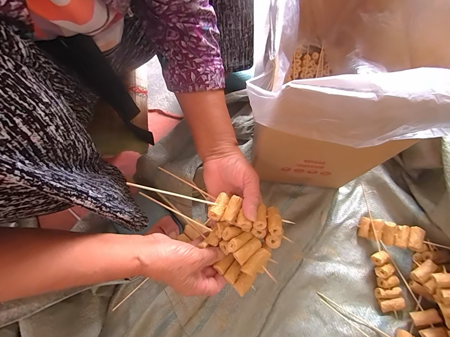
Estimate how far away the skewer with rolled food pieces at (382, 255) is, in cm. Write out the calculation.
Edge pixels: (361, 185), (396, 316)
True size ≈ 25.4 cm
Apparent size = sqrt((396 - 361)^2 + (316 - 185)^2) = 136 px
Focal length ≈ 220 px
Distance from the camera = focal length * true size / apparent size = 220 * 25.4 / 136 = 41.1 cm
